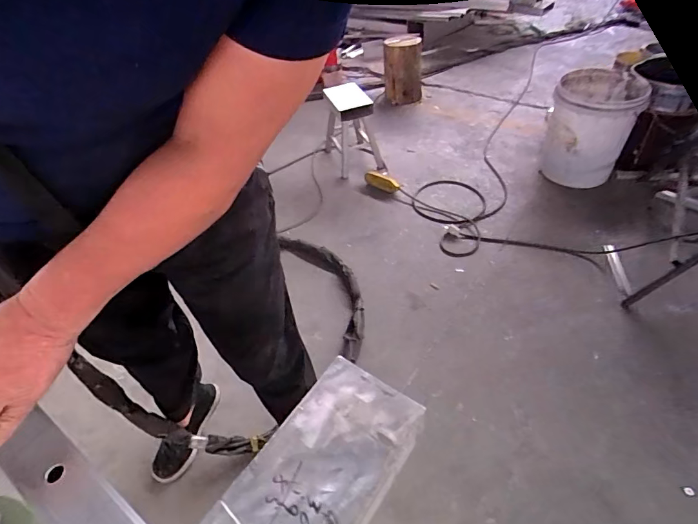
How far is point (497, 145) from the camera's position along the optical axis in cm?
178.2

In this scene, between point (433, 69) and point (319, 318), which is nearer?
point (319, 318)

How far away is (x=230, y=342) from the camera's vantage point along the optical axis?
0.602 m

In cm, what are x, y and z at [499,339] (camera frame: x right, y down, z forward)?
(43.5, 22.5, 119.4)

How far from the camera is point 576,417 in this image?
1.011m

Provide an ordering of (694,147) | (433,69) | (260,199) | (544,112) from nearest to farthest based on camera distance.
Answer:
(260,199), (694,147), (544,112), (433,69)

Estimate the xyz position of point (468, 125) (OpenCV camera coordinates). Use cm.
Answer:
(56.2, -64.5, 195.3)

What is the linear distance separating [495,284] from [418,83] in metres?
1.337

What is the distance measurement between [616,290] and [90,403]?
1.517 m

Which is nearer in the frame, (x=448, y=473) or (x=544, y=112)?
(x=448, y=473)

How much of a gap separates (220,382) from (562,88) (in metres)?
1.522

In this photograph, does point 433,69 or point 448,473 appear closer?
point 448,473

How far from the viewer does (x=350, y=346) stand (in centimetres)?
118.4

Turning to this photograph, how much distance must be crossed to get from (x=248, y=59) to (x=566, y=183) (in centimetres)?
153.4

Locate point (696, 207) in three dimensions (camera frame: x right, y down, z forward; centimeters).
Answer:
(95.2, -14.9, 113.2)

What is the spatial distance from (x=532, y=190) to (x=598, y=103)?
35.2 centimetres

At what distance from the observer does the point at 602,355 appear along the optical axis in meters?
1.148

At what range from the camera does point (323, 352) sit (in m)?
1.238

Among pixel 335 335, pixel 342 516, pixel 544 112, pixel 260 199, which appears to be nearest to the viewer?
pixel 342 516

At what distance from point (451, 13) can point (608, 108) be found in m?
1.286

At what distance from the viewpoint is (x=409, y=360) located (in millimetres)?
1199

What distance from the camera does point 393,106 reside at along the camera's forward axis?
7.230 ft

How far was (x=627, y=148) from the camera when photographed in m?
1.539
